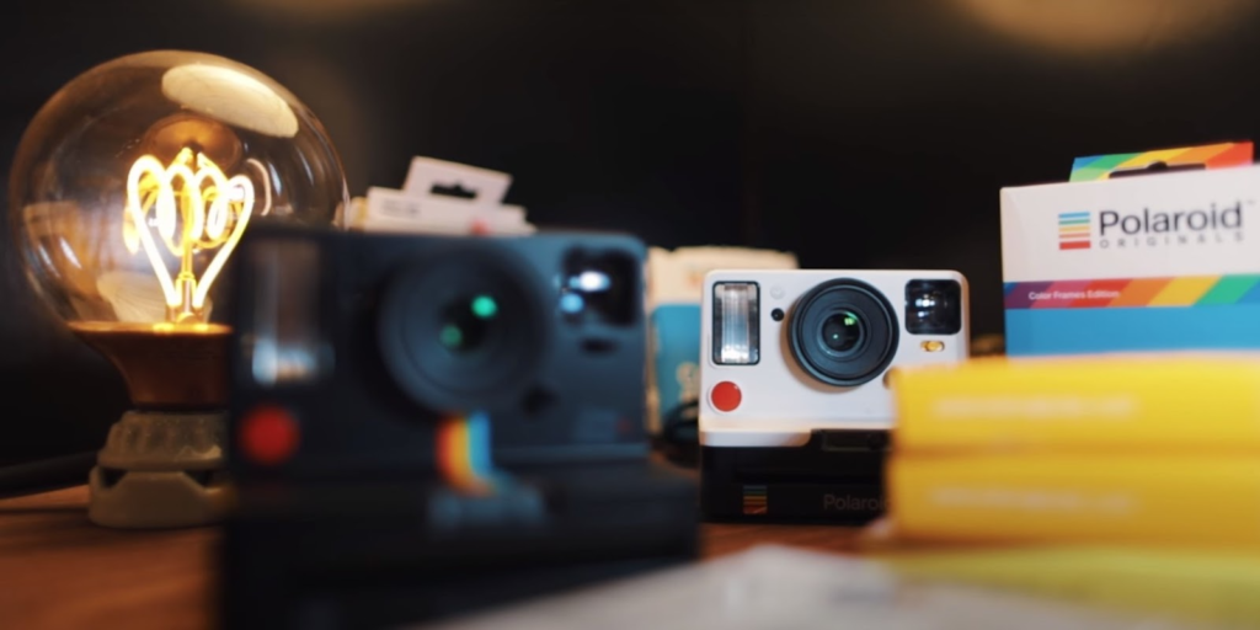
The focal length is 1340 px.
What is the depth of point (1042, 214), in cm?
44.4
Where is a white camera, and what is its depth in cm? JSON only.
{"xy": [812, 383], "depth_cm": 50.0}
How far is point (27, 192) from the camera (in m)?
0.472
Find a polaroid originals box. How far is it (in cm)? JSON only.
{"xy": [685, 318], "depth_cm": 66.0}
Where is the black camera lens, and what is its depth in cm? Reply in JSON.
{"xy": [464, 327], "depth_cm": 37.7}
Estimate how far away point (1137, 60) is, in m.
0.545
